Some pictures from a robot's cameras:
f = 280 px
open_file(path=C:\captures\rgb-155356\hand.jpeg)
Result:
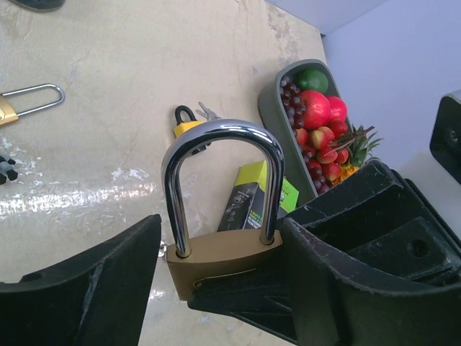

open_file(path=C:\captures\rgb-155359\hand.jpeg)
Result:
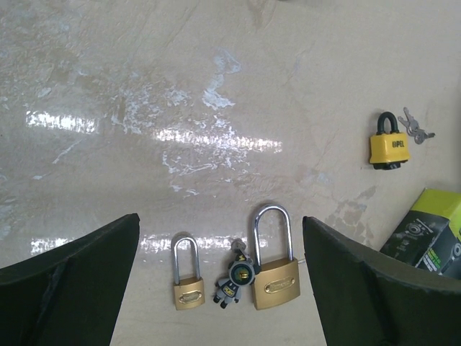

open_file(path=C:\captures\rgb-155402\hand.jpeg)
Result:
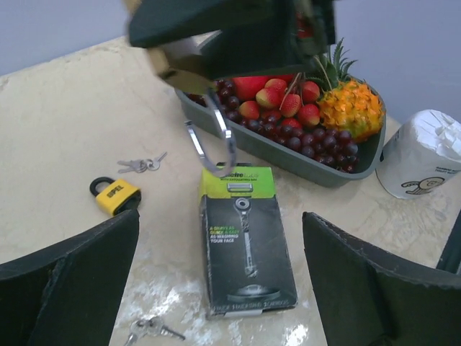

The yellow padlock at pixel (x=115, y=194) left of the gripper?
yes
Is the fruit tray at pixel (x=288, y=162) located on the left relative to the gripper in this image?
no
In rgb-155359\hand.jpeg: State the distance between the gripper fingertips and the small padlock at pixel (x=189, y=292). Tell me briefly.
Around 16 cm to the small padlock at pixel (x=189, y=292).
